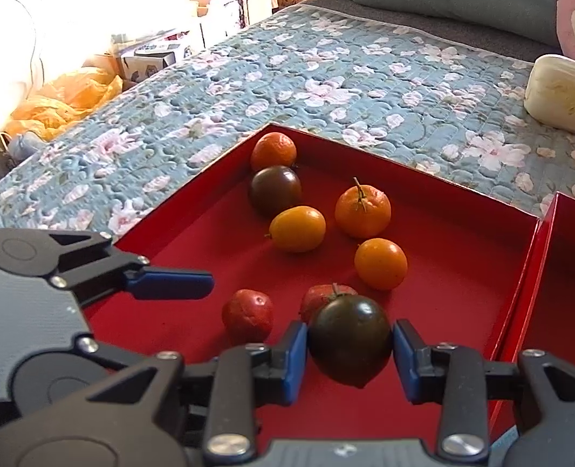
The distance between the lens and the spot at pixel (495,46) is 538 millimeters.
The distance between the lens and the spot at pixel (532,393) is 65 millimeters.
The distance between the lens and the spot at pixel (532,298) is 159 millimeters.
